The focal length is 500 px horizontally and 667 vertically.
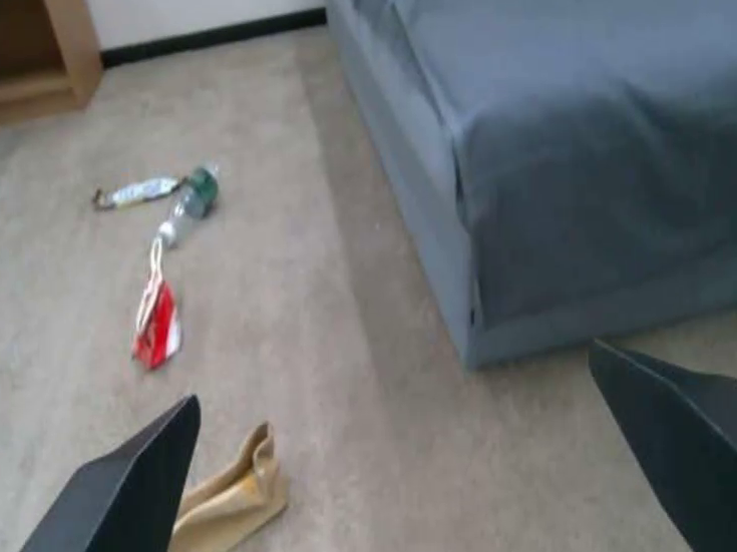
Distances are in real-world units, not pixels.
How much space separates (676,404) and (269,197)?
97.2cm

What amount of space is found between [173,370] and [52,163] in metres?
0.793

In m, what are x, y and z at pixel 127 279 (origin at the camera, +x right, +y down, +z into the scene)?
(-0.430, 0.005, 0.874)

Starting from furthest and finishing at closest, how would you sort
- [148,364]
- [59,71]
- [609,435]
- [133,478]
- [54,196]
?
[59,71], [54,196], [148,364], [609,435], [133,478]

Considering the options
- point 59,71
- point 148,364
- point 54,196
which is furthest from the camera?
point 59,71

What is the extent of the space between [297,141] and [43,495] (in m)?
0.785

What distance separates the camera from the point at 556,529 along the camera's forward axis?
511 mm

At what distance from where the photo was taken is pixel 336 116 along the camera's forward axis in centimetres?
127.2

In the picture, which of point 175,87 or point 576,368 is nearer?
point 576,368

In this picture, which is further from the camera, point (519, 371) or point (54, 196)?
point (54, 196)

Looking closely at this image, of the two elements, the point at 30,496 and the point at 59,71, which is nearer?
the point at 30,496

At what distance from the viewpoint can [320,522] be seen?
1.763ft

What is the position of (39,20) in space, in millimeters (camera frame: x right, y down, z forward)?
(-1030, -600, 1538)

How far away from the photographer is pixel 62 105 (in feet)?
4.779

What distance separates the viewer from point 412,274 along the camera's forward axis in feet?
2.681

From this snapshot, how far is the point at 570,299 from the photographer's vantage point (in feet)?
1.834

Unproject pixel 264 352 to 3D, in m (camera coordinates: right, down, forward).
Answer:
(-0.153, 0.085, 0.722)

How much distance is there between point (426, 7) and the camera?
664mm

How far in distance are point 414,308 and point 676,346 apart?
14.04 inches

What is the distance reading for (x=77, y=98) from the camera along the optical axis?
4.775 ft

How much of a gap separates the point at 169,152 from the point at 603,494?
108.4 centimetres

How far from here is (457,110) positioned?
0.488m

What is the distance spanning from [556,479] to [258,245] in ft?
1.930
